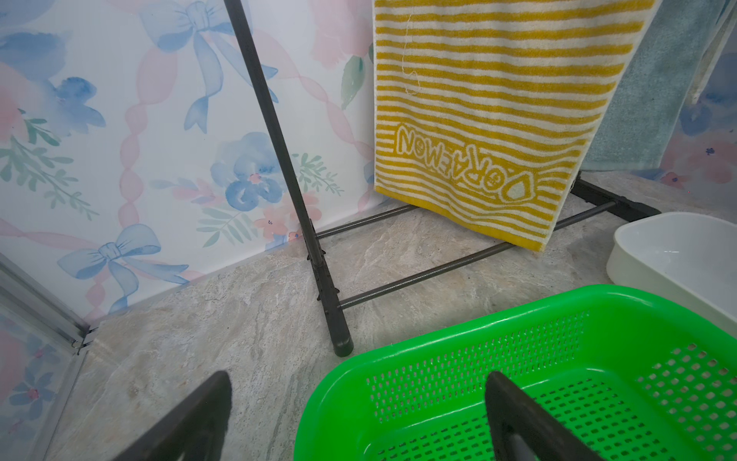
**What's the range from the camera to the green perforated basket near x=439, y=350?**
24.9 centimeters

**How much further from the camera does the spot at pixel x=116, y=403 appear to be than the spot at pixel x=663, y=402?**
9.4 centimeters

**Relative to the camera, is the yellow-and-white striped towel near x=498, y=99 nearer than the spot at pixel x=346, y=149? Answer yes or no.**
Yes

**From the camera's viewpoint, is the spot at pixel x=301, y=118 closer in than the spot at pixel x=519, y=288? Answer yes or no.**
No

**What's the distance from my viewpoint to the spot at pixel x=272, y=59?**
42.9 centimeters

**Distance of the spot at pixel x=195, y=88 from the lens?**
40.0 centimeters

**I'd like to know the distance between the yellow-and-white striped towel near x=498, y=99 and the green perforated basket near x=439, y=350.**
31.3 centimeters

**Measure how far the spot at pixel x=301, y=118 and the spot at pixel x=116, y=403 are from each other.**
49.3 centimeters

